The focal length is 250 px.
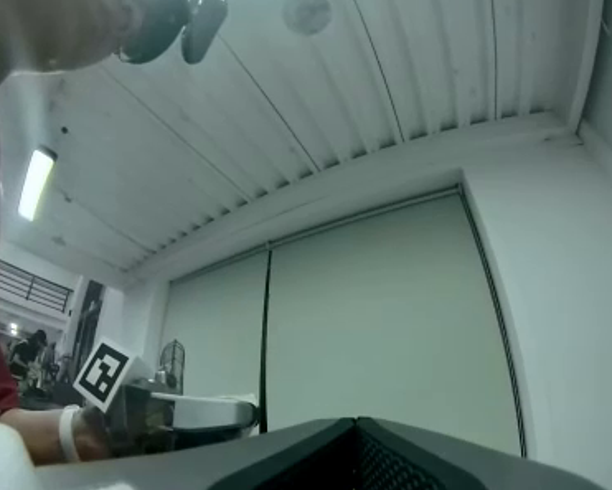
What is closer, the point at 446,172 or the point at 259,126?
the point at 446,172

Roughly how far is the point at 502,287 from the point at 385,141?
1.366 metres

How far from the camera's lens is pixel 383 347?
1395 millimetres

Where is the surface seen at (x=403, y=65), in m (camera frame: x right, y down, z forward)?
(0.546, -1.156, 1.362)

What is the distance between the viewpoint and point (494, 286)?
121.6 centimetres

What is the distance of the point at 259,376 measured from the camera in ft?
5.785

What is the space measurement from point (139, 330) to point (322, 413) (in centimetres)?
256.3

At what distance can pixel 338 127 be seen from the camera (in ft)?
5.921

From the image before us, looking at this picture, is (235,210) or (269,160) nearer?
(269,160)

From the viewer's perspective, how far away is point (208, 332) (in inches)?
91.72

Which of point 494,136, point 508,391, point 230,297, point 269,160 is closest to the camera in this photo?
point 508,391

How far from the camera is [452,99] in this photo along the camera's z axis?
148.1 cm

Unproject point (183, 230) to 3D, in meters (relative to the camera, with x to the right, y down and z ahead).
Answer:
(-1.391, -0.197, 2.826)

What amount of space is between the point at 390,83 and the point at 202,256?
2386mm

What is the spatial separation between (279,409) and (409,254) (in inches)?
57.28

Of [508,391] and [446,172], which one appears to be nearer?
[508,391]

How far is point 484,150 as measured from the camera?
1521 mm

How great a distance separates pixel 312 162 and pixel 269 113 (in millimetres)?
525

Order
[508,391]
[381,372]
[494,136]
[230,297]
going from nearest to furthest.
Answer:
[508,391] → [381,372] → [494,136] → [230,297]

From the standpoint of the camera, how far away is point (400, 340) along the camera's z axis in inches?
53.57

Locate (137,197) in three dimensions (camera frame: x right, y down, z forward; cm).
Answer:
(-167.8, -51.9, 237.4)

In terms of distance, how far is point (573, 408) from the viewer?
0.550m

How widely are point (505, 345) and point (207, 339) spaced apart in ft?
8.150
